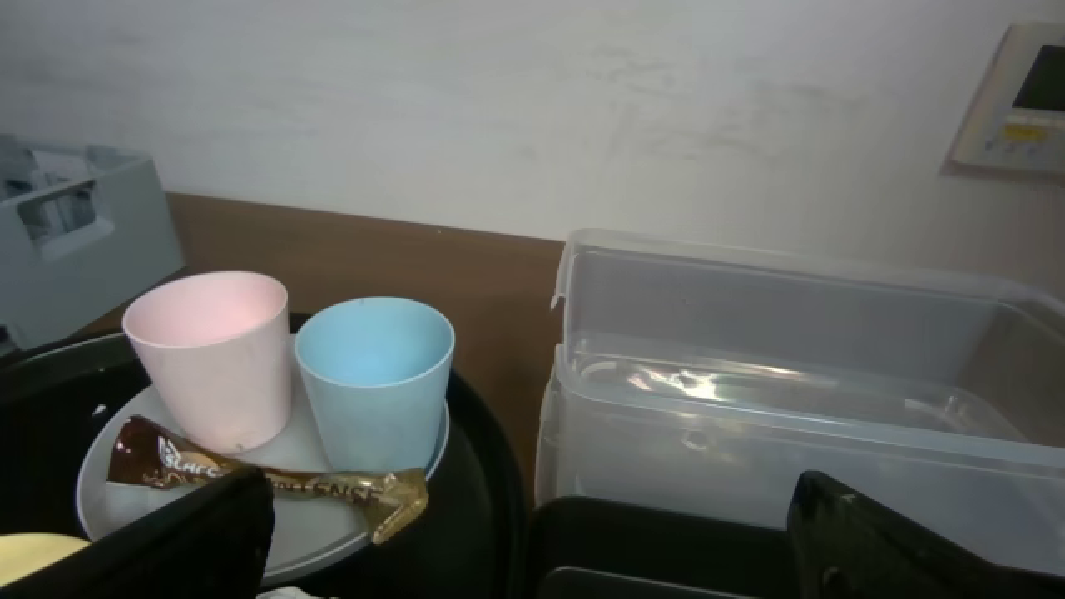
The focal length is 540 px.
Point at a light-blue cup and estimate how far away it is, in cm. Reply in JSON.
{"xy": [375, 343], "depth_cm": 30.6}
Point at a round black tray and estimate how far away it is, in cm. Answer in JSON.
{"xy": [453, 558], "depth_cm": 26.6}
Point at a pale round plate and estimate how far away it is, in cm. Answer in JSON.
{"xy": [320, 529], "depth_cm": 26.3}
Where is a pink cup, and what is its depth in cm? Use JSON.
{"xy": [205, 325], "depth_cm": 31.1}
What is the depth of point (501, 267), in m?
0.56
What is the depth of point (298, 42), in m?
0.56
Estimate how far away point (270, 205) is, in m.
0.65
